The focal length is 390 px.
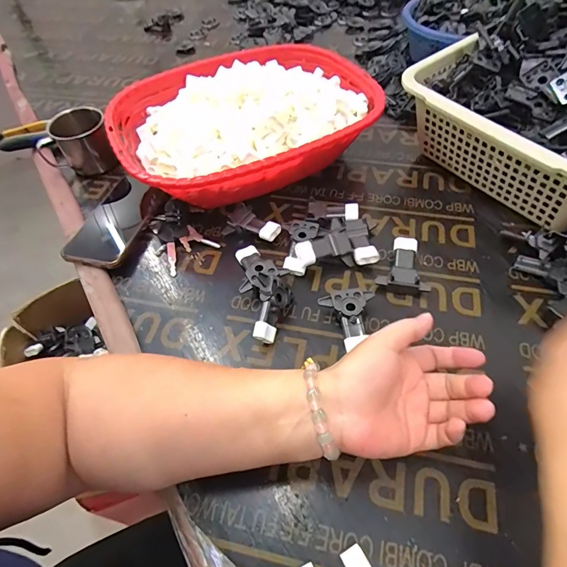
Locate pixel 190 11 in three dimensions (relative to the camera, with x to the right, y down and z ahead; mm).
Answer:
(-225, -657, 938)

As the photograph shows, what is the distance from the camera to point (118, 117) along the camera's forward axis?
1.723 ft

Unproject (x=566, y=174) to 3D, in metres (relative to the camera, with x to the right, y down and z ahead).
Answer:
(0.288, -0.110, 0.395)

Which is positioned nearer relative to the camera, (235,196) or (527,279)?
(527,279)

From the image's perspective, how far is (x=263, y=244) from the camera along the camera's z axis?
48.4 centimetres

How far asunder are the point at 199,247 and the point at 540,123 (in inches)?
16.94

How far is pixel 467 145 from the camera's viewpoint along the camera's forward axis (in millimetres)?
478

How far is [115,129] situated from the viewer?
0.503 metres

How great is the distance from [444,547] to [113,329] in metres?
0.369

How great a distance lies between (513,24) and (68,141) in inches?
23.30

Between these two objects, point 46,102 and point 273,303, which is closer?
point 273,303

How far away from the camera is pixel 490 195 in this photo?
503 millimetres

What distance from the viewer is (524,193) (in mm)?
456

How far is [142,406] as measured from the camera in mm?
306

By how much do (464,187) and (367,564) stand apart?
45.6 centimetres

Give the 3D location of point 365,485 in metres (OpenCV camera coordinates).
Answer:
(0.068, 0.168, 0.323)

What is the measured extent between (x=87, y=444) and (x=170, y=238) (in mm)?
258

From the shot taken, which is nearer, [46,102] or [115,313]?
[115,313]

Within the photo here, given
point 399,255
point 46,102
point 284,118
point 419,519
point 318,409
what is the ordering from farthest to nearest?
point 46,102
point 284,118
point 399,255
point 419,519
point 318,409

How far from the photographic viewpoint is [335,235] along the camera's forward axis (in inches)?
17.57

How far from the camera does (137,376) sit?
32.9 centimetres

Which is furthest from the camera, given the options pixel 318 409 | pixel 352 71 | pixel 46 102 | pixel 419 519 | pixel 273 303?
pixel 46 102

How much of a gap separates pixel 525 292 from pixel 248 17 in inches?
32.02
